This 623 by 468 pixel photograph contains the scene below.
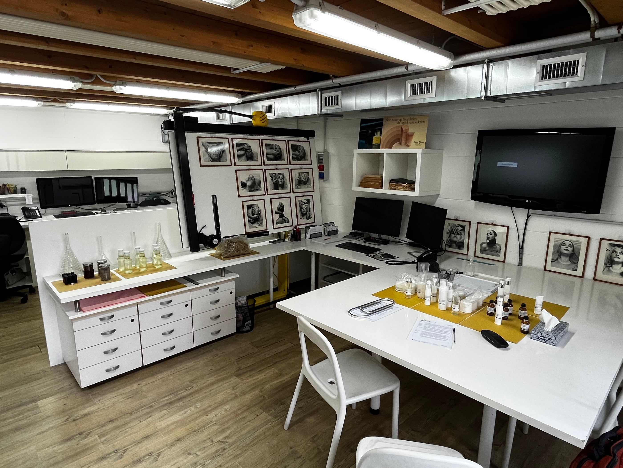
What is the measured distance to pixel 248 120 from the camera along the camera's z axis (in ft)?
16.1

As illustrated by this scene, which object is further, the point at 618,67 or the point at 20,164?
the point at 20,164

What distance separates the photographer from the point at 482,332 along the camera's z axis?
1899 mm

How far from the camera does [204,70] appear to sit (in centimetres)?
335

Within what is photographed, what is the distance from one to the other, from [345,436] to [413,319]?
2.86 ft

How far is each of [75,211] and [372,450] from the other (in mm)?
5962

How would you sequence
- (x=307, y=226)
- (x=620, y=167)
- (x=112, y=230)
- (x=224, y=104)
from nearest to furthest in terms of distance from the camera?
(x=620, y=167) → (x=112, y=230) → (x=307, y=226) → (x=224, y=104)

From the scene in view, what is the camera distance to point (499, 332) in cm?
194

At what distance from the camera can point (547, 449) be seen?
7.20ft

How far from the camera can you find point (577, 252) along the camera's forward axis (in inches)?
109

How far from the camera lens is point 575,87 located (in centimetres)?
227

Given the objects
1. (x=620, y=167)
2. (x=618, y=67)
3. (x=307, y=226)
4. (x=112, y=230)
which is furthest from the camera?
(x=307, y=226)

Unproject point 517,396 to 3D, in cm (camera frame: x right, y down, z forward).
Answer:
(78, 61, 143)

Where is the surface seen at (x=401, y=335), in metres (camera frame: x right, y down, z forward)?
(0.45, 0.51, 1.91)

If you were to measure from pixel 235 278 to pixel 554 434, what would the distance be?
110 inches

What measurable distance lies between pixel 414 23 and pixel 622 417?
118 inches

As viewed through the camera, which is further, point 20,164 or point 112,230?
point 20,164

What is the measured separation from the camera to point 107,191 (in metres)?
5.82

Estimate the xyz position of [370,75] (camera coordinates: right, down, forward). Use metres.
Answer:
(0.49, -1.33, 3.18)

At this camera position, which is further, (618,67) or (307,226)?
(307,226)

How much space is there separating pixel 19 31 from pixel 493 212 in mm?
3523

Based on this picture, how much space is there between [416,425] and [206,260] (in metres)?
2.13

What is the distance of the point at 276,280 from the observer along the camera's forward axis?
180 inches
